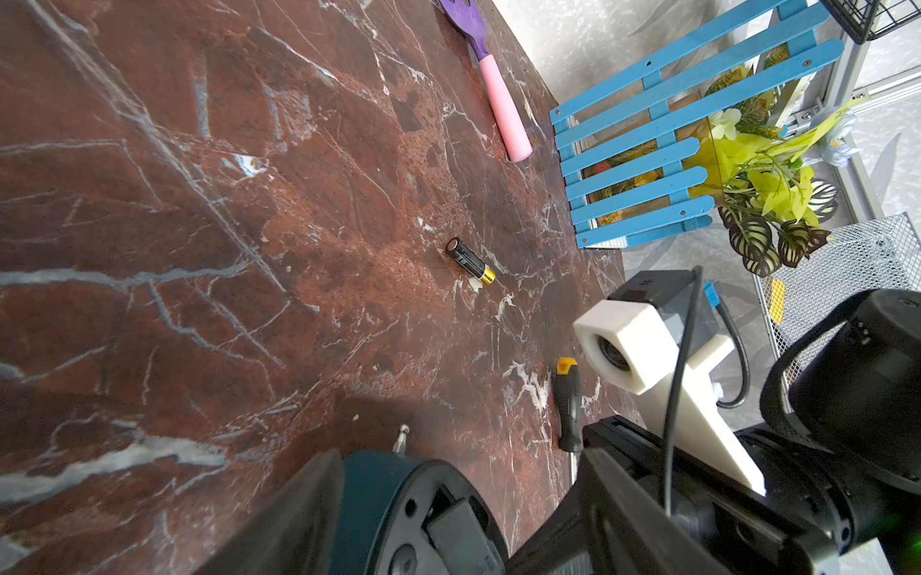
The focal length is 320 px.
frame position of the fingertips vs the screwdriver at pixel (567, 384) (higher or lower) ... lower
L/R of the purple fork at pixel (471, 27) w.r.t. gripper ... right
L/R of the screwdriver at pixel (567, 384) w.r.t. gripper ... right
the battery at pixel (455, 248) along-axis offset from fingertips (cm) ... 16.5
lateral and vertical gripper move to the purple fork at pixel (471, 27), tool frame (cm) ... right by 1.4 and up by 16.0
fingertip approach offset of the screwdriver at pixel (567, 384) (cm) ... 19.2
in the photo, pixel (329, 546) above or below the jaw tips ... below
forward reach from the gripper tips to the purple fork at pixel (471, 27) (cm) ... 34.2
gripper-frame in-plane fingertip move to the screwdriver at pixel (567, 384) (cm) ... right by 11.3 and down by 14.8
